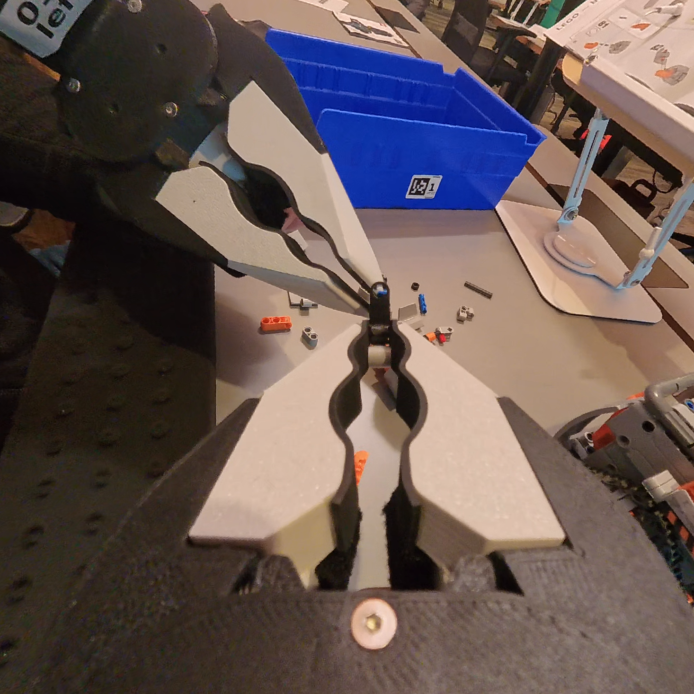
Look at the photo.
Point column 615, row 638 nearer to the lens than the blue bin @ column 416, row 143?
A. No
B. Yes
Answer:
B. Yes
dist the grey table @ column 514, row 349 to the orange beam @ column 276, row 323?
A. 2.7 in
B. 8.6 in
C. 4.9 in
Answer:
B. 8.6 in
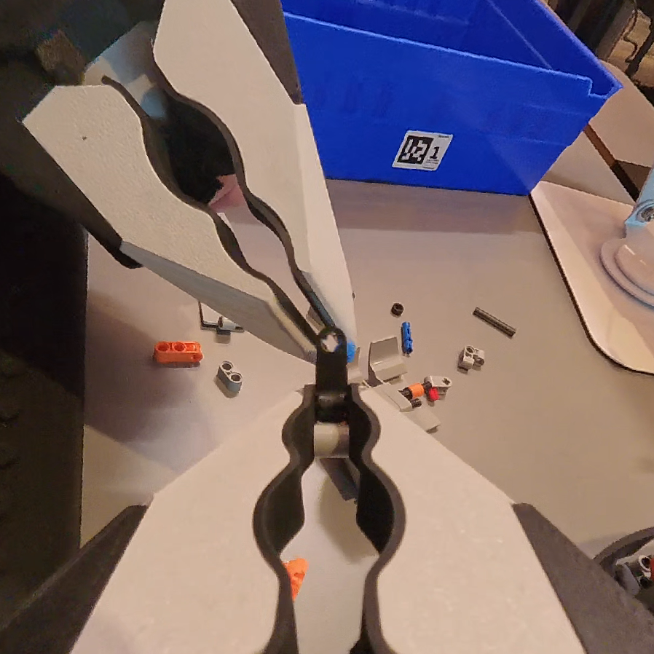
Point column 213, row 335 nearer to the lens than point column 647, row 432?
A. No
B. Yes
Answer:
B. Yes
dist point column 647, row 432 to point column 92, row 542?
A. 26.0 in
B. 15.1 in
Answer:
B. 15.1 in
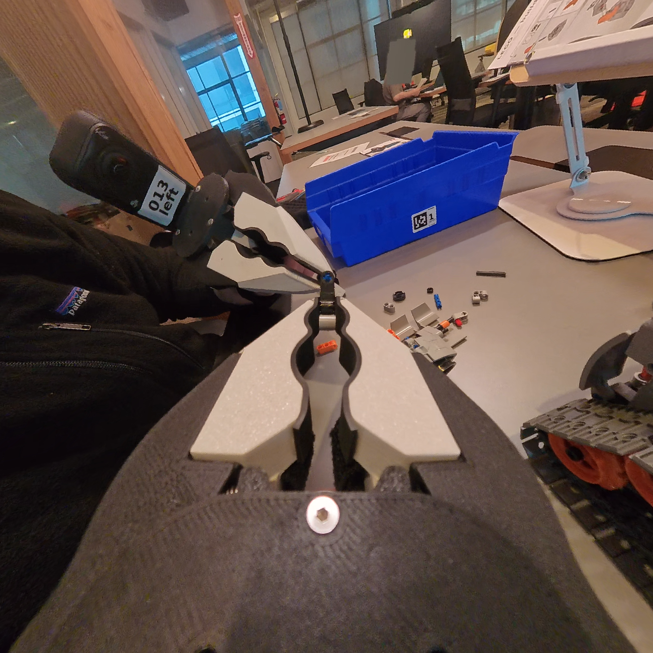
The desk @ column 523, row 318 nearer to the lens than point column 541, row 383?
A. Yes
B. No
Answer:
B. No
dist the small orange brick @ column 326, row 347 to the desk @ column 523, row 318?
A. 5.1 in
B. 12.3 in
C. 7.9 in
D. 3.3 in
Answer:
C. 7.9 in
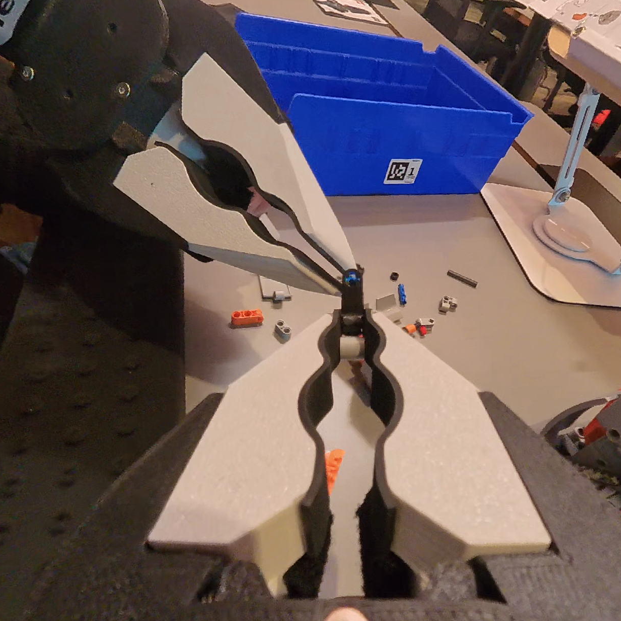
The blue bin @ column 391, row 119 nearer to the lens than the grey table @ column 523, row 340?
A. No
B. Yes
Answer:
A. No
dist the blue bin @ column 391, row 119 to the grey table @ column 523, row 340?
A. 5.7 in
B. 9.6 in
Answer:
B. 9.6 in
